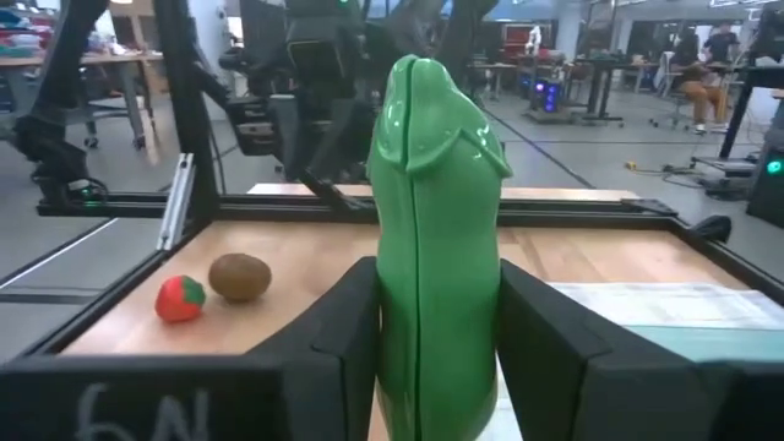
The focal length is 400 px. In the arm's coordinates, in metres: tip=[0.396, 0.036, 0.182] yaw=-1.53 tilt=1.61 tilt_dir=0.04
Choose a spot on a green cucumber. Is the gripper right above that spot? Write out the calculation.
Green cucumber: at (436, 233)
Going straight down, the gripper lands at: (428, 284)
Gap right in the picture: about 0.000 m
Gap up in the picture: about -0.013 m (measured parallel to the ground, though from here the point appears above the landing spot)
Picture right, in the arm's axes = (cos(yaw), sin(yaw)) = (cos(-1.53), sin(-1.53)) = (0.041, -0.999)
Picture up, in the arm's axes = (-sin(yaw), cos(yaw)) = (0.999, 0.041)
Move = gap right * picture right + gap up * picture up = 0.000 * (0.041, -0.999) + (-0.013) * (0.999, 0.041) = (-0.013, -0.001) m
Target = tip + move = (0.396, 0.036) + (-0.013, -0.001) = (0.383, 0.035) m
Length of the move = sqrt((-0.013)^2 + (-0.001)^2) = 0.013 m
Lined up (within 0.02 m)? 0.013 < 0.02, so yes
